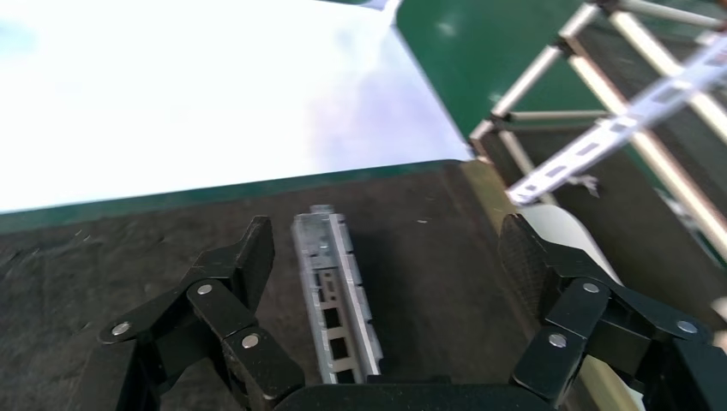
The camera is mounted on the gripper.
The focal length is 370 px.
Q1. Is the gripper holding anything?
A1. No, its fingers are open and nothing is held between them.

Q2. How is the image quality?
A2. The background is blurry and the white area at the top is overexposed.

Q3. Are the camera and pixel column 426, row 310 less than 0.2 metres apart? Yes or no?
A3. No.

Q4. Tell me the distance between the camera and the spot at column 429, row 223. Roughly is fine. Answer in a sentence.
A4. The camera is 0.33 metres from the spot at column 429, row 223.

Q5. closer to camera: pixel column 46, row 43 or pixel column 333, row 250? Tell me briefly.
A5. The closer one is pixel column 333, row 250.

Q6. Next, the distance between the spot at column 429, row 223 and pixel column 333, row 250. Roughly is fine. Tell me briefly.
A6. Looks like 0.10 metres.

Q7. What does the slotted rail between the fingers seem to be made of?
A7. It seems to be made of grey metal.

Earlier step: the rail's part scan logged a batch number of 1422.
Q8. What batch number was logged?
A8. The logged batch number was 1422.

